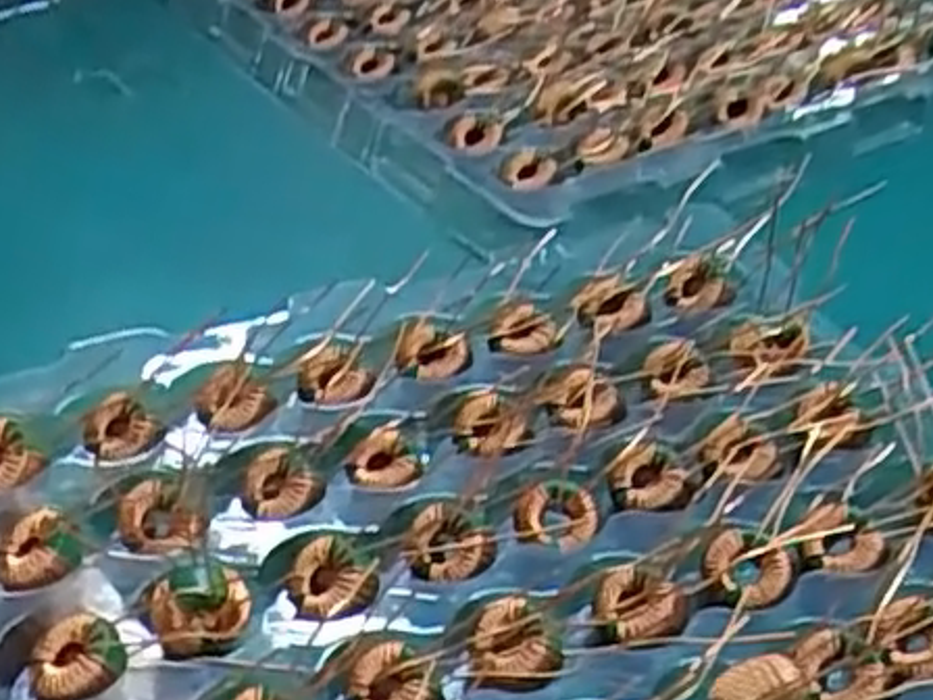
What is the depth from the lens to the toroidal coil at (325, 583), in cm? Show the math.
Edges: (283, 577), (379, 577)
Physical span across the view: about 2.4 cm
Span in pixels = 379 - 283 = 96 px
Focal length: about 1290 px
Distance from the camera = focal length * physical span / span in pixels = 1290 * 2.4 / 96 = 32.2 cm
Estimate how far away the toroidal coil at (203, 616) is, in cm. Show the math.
Edges: (140, 609), (253, 609)
Physical span across the view: about 2.6 cm
Span in pixels = 253 - 140 = 113 px
Distance from the camera = focal length * physical span / span in pixels = 1290 * 2.6 / 113 = 29.7 cm
